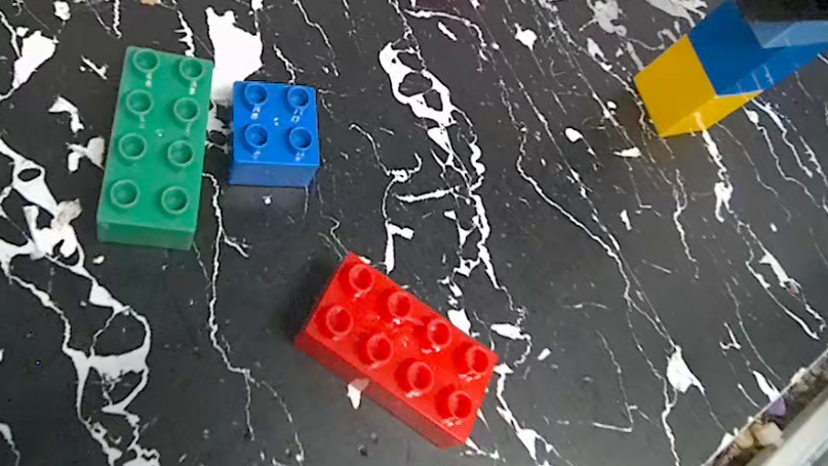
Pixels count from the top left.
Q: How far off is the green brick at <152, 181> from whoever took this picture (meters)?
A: 0.23 meters.
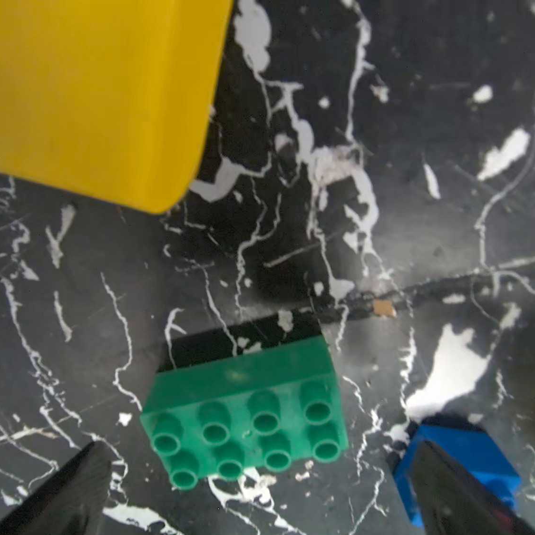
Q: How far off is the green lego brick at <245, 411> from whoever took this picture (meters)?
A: 0.10 meters.
